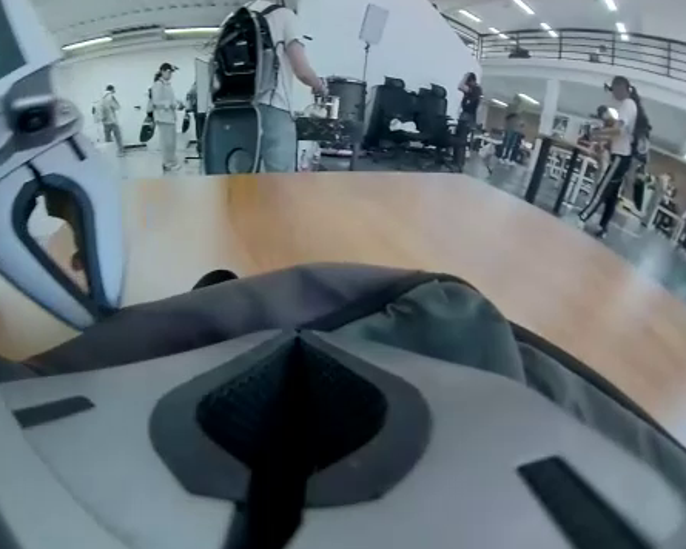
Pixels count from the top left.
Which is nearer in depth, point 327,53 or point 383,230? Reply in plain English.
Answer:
Of point 327,53 and point 383,230, the one in front from the camera's view is point 383,230.
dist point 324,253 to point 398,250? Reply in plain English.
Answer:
The segment joining point 324,253 and point 398,250 has a length of 3.7 inches.
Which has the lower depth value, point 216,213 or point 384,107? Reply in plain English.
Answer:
When point 216,213 and point 384,107 are compared by distance to the camera, the closer is point 216,213.
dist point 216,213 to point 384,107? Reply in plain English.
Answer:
Measured in 3D, the distance from point 216,213 to point 384,107 is 128.3 inches.
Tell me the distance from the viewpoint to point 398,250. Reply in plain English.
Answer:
In this image, the depth of point 398,250 is roughly 11.6 inches.
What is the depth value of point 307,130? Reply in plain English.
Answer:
The depth of point 307,130 is 49.8 inches.
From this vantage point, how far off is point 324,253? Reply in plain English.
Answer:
The estimated depth of point 324,253 from the camera is 10.5 inches.
